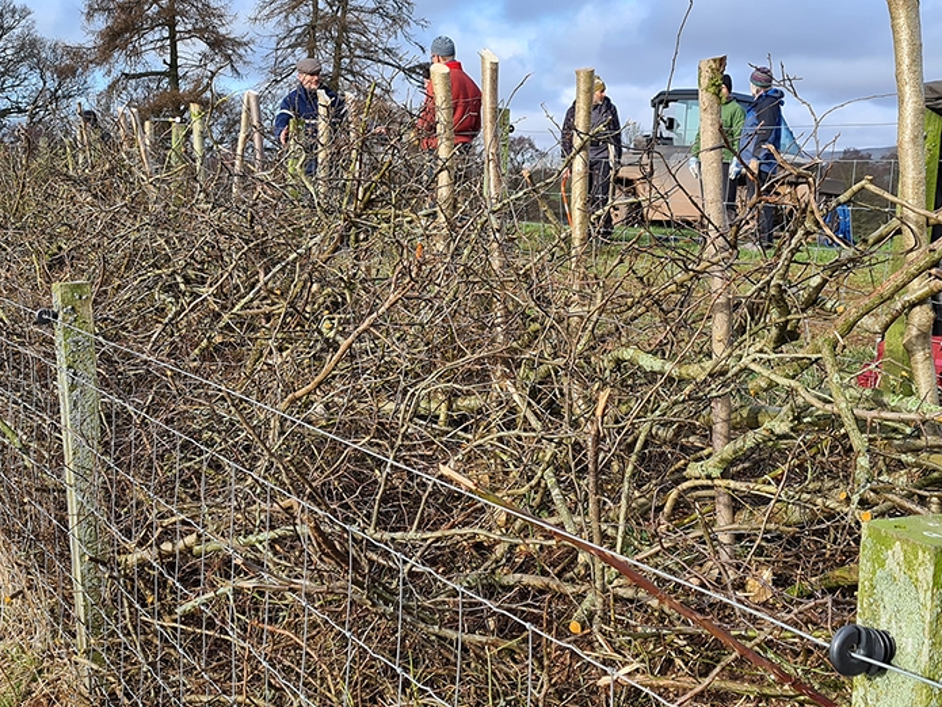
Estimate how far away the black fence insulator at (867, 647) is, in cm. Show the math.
Endpoints: (829, 651), (895, 650)
Actual size ≈ 6.9 cm
Apparent size = √((895 - 829)² + (651 - 650)²) = 66 px
Focal length ≈ 1080 px
Depth = focal length × actual size / apparent size = 1080 × 6.9 / 66 = 112.9 cm
